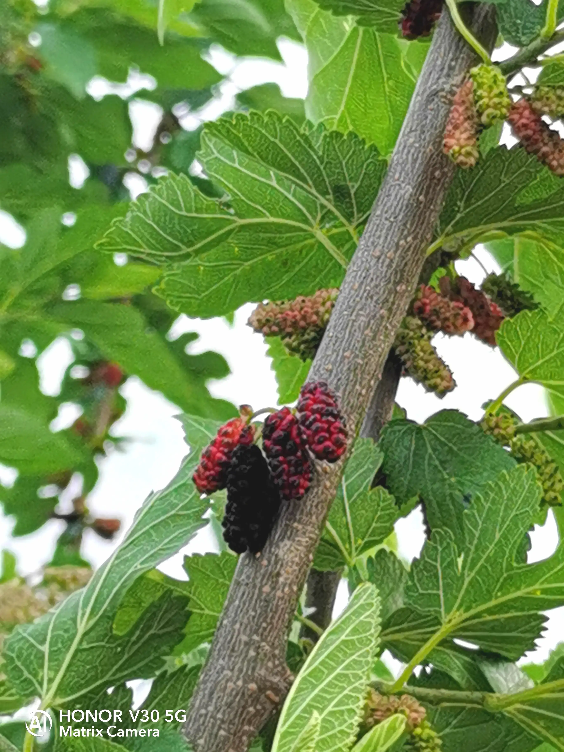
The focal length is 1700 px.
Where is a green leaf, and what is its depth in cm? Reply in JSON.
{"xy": [261, 218], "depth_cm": 46.0}
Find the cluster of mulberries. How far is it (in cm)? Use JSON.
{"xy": [271, 467], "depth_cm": 39.3}
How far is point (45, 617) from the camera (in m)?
0.42
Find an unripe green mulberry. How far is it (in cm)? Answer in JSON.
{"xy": [296, 321], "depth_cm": 43.6}
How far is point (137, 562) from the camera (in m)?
0.41
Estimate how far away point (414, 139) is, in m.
0.43
